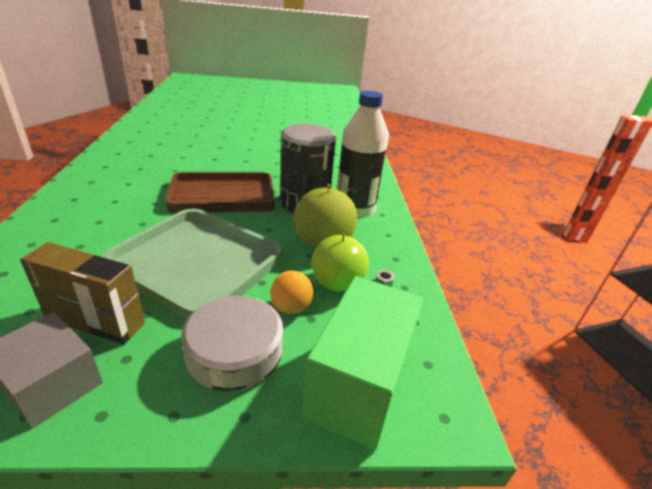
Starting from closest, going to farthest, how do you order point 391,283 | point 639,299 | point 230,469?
1. point 230,469
2. point 391,283
3. point 639,299

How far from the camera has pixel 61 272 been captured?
1.095 ft

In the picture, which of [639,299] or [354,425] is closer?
[354,425]

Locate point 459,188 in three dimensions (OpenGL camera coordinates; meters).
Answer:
(0.812, 0.336, -2.468)

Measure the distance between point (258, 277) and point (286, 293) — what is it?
0.070m

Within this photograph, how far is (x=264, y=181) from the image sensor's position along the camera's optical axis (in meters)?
0.644

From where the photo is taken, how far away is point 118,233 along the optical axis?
503mm

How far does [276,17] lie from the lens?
3.611 feet

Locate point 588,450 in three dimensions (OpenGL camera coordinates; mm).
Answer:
(736, -579, -1143)

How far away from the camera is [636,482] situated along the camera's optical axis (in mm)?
1081

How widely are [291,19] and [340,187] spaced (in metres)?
0.760

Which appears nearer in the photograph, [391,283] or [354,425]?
[354,425]

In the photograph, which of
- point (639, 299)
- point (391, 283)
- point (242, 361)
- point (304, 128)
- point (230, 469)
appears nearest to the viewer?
point (230, 469)

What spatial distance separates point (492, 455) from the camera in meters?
0.310

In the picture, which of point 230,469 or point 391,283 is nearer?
point 230,469

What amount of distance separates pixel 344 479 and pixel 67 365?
220mm

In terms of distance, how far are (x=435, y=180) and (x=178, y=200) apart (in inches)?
85.73

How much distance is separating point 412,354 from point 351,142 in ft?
0.914

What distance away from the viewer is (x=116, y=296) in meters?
0.339

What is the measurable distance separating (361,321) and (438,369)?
0.362 ft

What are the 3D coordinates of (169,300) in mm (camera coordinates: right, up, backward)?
(-152, -54, -396)

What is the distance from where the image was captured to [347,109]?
1.010 meters

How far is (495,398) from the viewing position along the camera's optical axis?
1.258 meters
